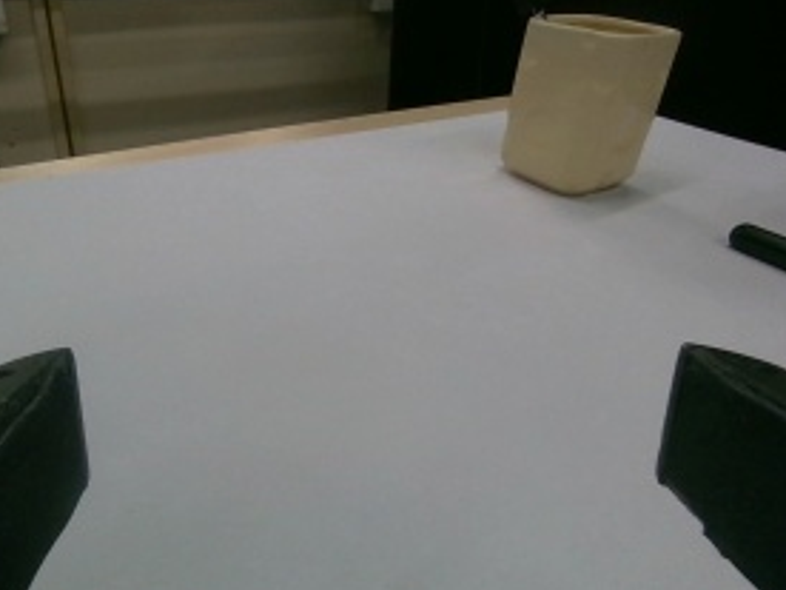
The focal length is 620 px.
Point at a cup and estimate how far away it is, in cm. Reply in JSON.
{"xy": [596, 58], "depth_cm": 39.4}
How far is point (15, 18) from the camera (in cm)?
128.4
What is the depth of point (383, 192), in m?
0.438
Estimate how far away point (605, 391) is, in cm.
26.5
